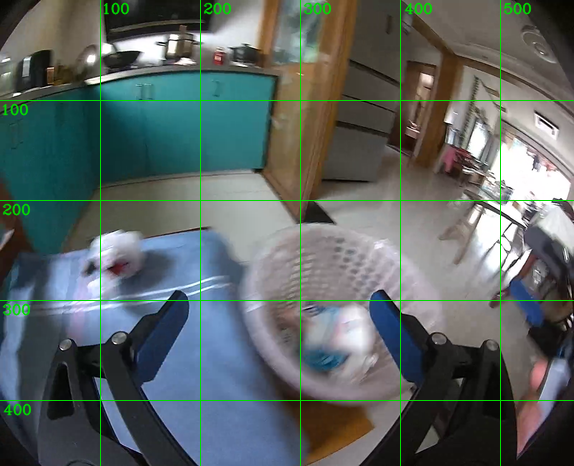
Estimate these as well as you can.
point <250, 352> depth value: 225 millimetres
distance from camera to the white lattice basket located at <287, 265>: 356 millimetres
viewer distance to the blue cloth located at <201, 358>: 205 millimetres
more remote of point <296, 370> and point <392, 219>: point <392, 219>
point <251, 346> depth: 233 millimetres
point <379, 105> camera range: 1406 millimetres
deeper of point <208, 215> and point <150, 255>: point <208, 215>
